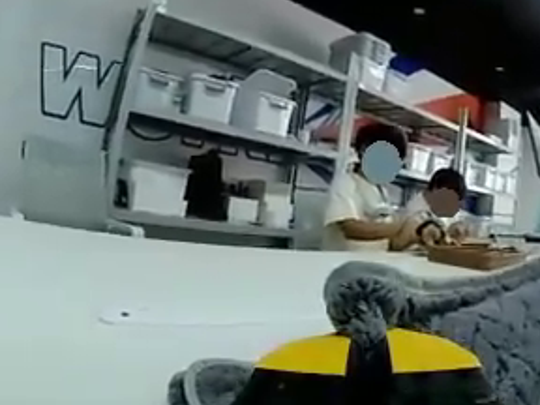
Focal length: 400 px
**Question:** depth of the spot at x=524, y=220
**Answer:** 515.6 cm

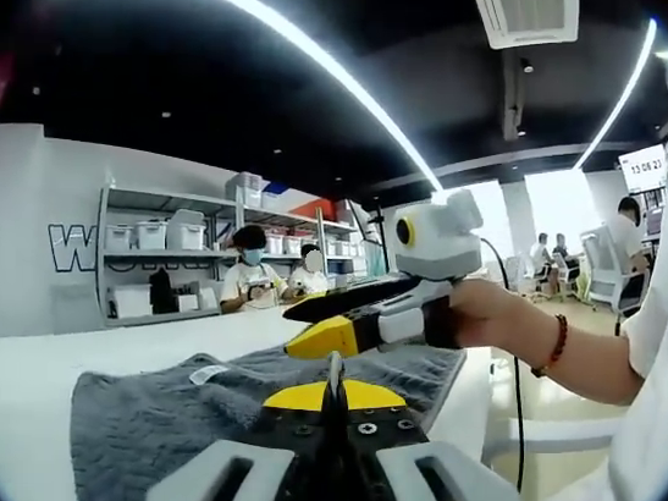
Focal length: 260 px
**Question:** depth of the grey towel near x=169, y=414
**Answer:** 16.7 cm

